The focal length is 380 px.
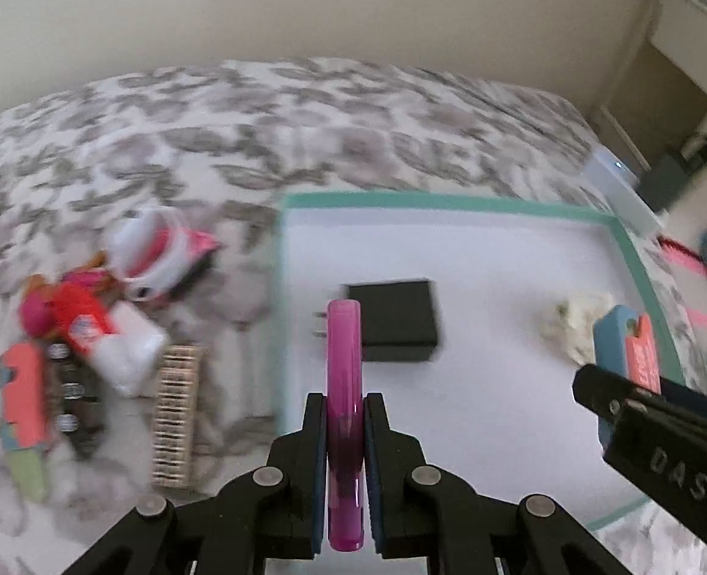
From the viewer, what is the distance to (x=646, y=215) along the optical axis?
0.304 m

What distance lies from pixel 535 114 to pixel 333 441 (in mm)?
472

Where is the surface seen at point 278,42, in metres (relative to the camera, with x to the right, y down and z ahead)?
(-0.095, -0.327, 0.412)

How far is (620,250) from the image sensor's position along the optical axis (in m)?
0.272

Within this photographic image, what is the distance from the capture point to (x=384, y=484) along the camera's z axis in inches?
3.00

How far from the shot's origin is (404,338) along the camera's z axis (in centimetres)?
19.1

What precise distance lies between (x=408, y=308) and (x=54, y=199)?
32.4 cm

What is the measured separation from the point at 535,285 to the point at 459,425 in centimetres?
12.4

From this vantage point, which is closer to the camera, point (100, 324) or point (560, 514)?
point (560, 514)

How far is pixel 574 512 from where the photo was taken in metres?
0.173

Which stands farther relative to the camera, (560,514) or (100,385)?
(100,385)

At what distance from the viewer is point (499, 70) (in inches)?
18.05

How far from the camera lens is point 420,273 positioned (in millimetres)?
248

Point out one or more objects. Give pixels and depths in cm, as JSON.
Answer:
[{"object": "floral bedspread", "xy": [220, 134], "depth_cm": 29.3}, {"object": "slim magenta toy", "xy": [345, 378], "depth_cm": 11.1}]

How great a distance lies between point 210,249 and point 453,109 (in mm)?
303

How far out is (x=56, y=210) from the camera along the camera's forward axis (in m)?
0.251

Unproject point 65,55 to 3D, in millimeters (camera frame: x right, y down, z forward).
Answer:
(-413, -349, 343)

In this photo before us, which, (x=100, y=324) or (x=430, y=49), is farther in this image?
(x=430, y=49)
